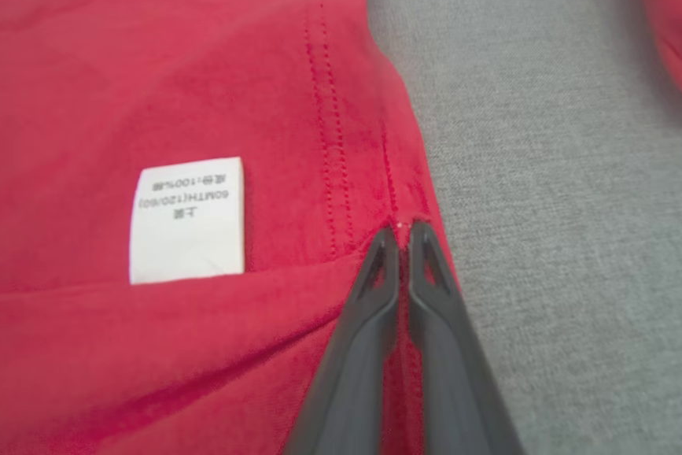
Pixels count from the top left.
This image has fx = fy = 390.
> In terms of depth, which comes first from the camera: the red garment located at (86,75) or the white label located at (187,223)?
The white label
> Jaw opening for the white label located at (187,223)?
30 millimeters
